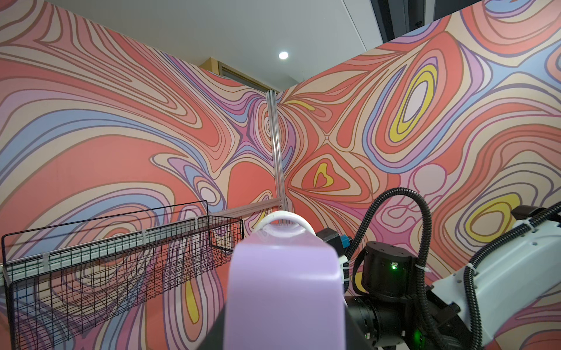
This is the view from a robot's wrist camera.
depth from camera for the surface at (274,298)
roughly 5.3 cm
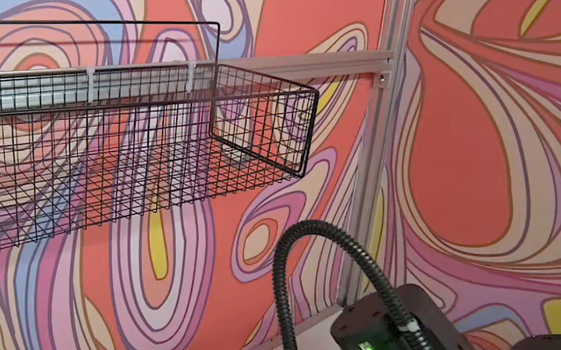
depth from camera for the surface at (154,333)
roughly 66.6 cm
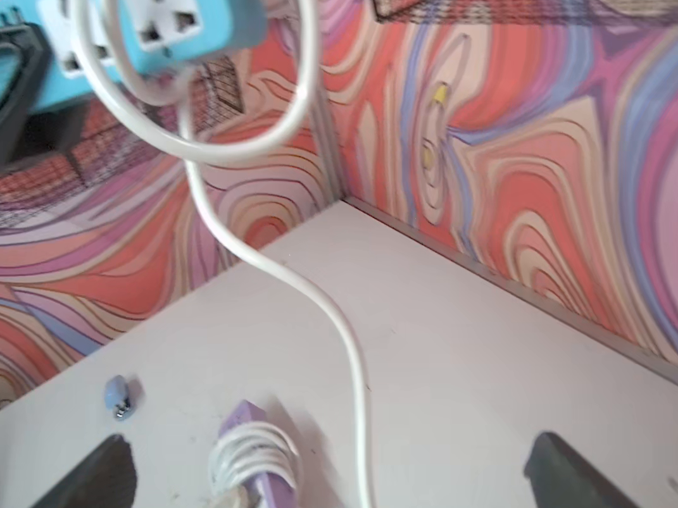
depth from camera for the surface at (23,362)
roughly 70.9 cm
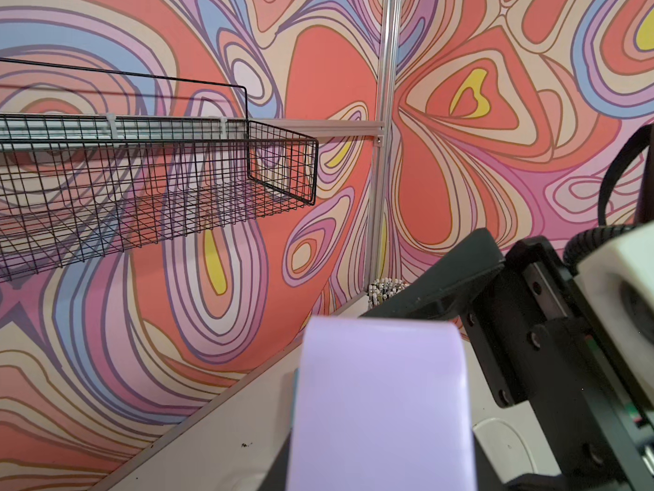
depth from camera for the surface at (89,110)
roughly 42.0 cm
